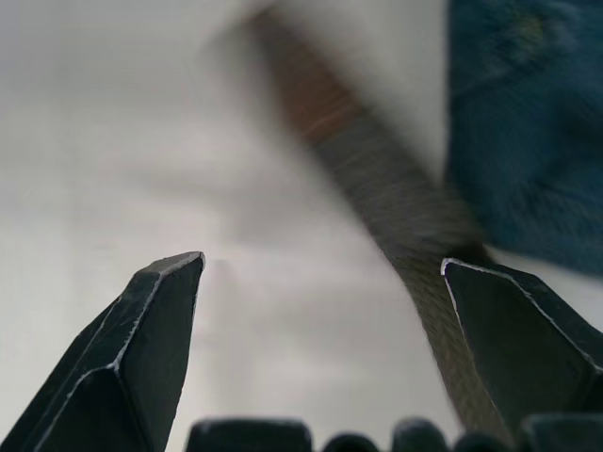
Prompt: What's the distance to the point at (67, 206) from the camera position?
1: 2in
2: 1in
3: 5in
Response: 3

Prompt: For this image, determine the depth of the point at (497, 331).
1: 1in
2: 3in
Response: 2

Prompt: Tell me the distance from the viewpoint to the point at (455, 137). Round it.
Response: 4in.

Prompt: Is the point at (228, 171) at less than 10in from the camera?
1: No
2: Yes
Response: 2

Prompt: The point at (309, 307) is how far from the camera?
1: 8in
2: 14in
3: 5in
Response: 3

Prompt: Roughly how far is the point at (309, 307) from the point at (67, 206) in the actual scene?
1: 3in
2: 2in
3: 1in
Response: 1

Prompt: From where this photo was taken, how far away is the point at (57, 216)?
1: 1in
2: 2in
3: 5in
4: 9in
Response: 3

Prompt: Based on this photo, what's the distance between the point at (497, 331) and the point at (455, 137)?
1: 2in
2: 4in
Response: 1

